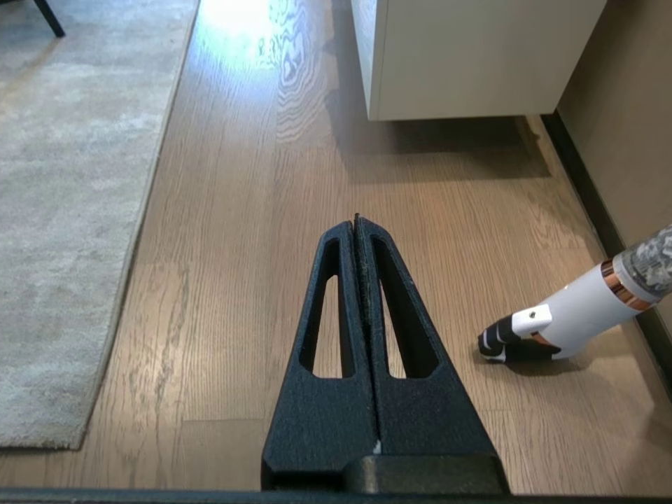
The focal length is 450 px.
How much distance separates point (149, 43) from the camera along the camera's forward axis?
1272mm

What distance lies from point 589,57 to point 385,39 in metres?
0.414

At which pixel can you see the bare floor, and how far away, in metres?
[232,279], 0.831 metres

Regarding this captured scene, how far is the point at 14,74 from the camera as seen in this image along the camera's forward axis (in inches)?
46.47

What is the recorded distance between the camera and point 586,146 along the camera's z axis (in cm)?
89.5

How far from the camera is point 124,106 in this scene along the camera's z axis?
1.111 metres

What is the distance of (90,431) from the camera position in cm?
67.3

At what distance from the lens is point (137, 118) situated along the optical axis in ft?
3.553

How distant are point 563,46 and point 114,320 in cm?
93.9

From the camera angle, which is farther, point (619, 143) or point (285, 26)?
point (285, 26)

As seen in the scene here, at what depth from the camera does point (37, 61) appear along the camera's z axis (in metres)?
1.216

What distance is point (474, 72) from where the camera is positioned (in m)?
0.845

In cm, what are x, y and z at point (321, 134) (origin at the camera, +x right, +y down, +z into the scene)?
(-3.8, -28.1, 106.4)

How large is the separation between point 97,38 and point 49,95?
274mm

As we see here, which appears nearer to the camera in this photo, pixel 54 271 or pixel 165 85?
pixel 54 271

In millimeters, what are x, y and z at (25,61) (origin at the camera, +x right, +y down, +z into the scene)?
(-878, -536, 1215)

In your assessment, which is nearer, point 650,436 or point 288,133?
point 650,436

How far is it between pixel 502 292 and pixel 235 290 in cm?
48.7
